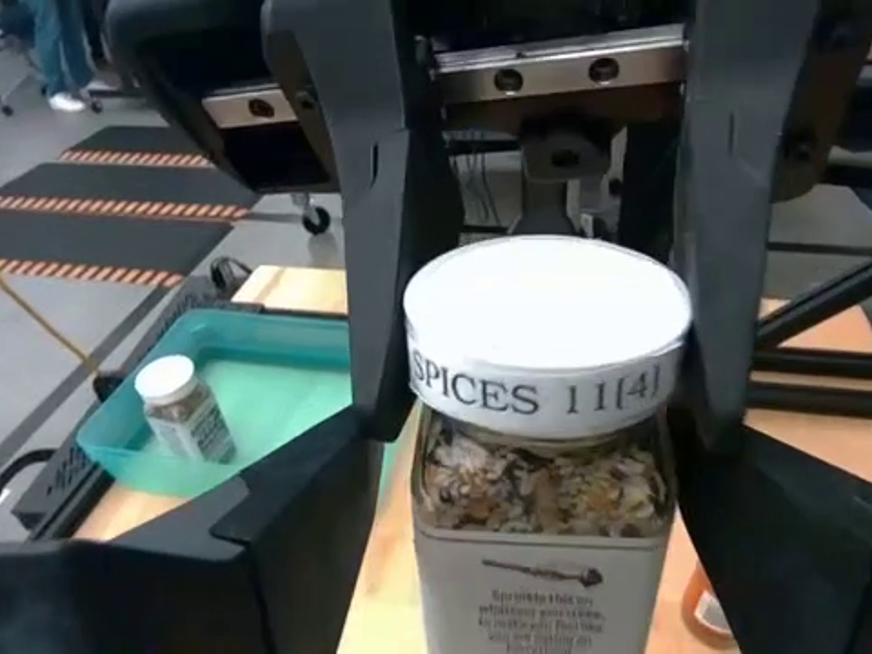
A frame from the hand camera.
(1) With the photo rotated by two full turns, is the jar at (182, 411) to the left or right of the white round cap at (549, 315)?
Solution: Left
(2) The arm sets a ruler down so it separates the jar from the white round cap at (549, 315). Which side of the ruler is the jar on in the image, left or right?
Solution: Left
